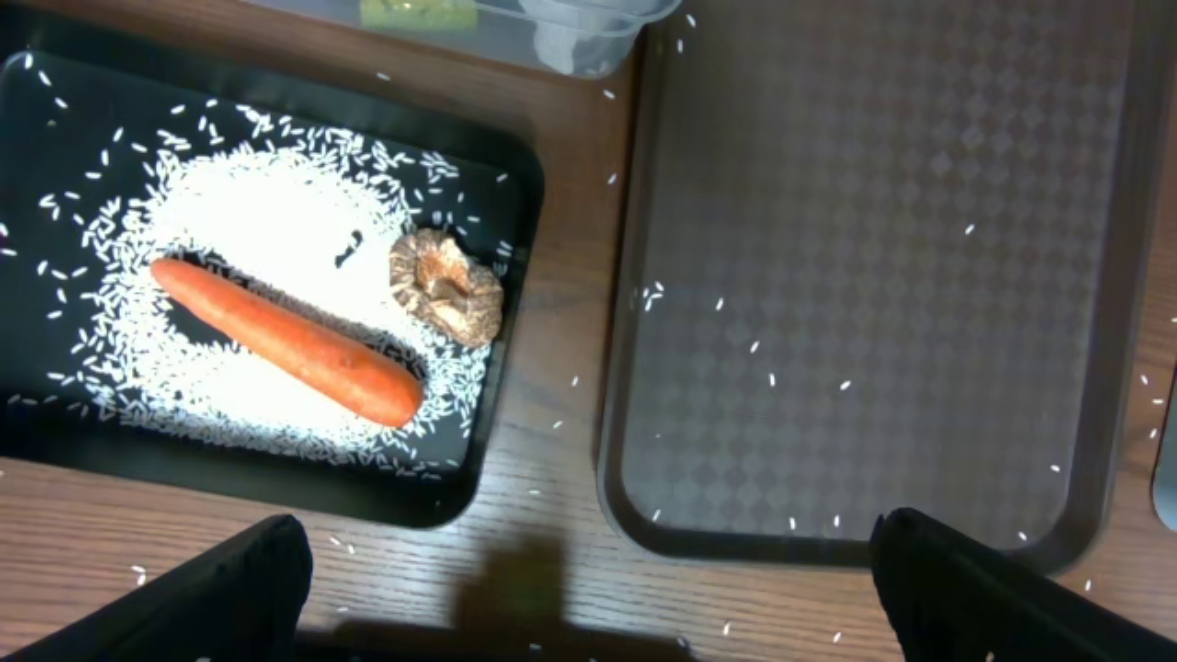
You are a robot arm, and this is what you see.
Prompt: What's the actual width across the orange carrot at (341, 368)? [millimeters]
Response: ~24 mm

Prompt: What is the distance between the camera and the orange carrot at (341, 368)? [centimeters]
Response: ~27.5 cm

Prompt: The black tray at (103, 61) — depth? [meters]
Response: ~0.279 m

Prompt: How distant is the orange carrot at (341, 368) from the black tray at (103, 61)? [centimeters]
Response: ~18.5 cm

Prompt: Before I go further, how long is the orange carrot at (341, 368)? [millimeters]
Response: ~140 mm

